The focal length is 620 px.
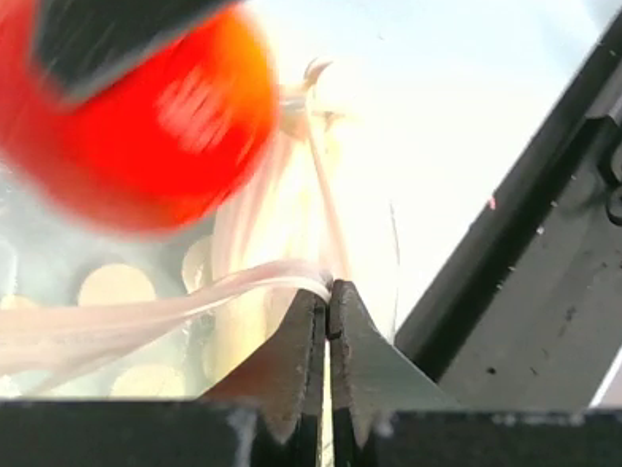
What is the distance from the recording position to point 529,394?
37.9 centimetres

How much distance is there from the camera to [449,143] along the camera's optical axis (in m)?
0.34

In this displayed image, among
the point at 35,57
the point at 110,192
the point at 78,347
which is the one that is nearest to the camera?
the point at 35,57

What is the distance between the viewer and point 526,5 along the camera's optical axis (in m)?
0.36

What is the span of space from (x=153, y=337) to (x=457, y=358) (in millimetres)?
172

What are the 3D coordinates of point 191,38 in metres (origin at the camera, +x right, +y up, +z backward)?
(-0.029, 0.047, -0.151)

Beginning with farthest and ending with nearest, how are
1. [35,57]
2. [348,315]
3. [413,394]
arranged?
[35,57]
[348,315]
[413,394]

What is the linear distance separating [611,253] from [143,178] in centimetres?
35.0

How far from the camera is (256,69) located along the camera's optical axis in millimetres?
168

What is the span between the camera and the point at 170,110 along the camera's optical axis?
6.00 inches

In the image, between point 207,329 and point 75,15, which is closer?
point 75,15

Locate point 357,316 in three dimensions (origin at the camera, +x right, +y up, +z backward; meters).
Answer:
(0.009, -0.016, -0.119)

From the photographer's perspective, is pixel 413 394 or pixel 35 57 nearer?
pixel 413 394

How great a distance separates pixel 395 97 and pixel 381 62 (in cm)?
1.9

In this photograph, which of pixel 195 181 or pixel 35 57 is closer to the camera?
pixel 35 57

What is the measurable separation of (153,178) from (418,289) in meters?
0.21

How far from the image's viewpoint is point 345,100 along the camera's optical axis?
30.7cm

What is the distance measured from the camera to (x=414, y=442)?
0.110 ft

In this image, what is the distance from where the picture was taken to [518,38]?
1.186ft

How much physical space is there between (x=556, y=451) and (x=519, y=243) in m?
0.36

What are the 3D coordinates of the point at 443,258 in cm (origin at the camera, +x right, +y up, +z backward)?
(7.4, -1.4, -34.5)

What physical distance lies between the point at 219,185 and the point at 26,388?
14.8cm

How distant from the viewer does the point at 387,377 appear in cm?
8.9
